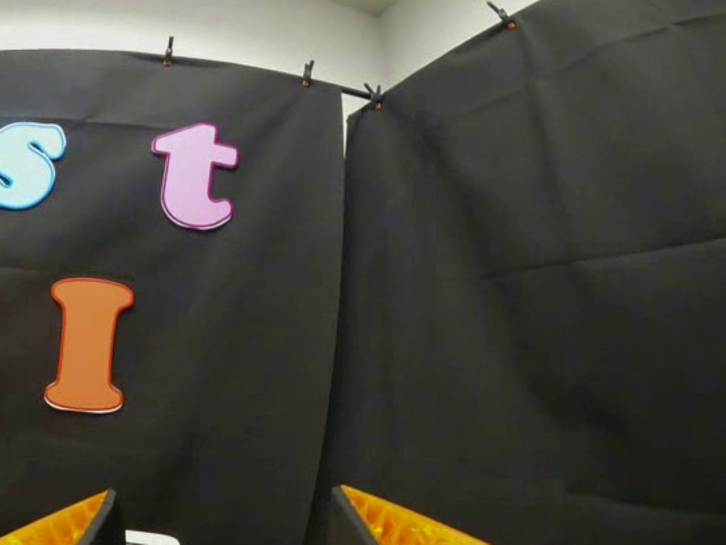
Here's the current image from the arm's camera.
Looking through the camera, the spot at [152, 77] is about 38 inches away.
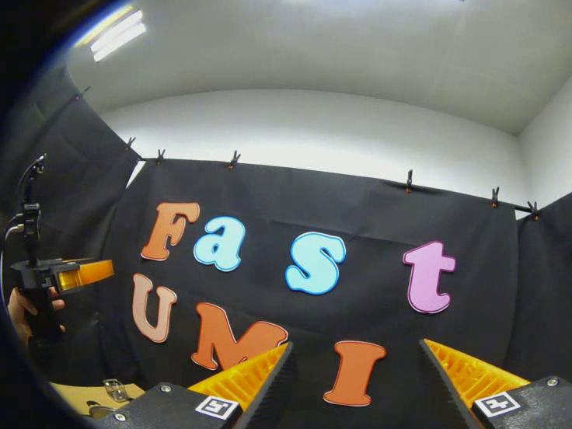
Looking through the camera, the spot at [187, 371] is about 30 inches away.
